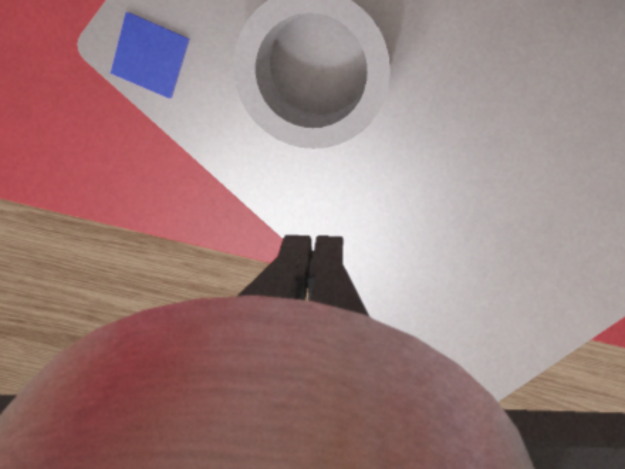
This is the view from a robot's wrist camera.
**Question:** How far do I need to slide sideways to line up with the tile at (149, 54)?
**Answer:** Left 14.6 cm

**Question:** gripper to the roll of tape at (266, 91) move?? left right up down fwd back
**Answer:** Left 5.3 cm, up 0.4 cm and forward 23.2 cm

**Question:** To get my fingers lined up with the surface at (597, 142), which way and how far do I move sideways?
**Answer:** Right 19.8 cm

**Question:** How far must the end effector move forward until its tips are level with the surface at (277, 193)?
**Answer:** 26.3 cm

